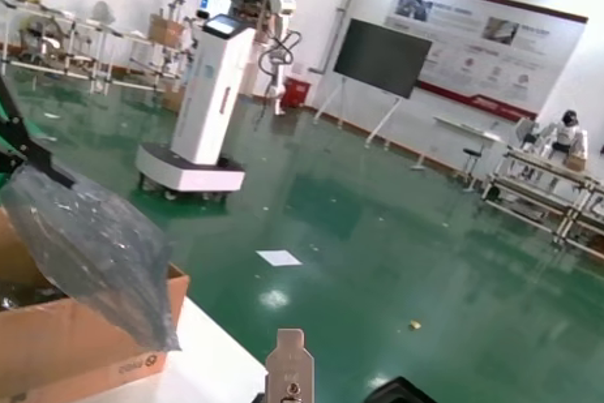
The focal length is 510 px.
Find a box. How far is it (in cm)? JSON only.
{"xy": [166, 31], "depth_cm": 585.3}
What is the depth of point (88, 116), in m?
4.705
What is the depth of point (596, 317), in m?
4.013
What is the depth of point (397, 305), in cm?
309.2
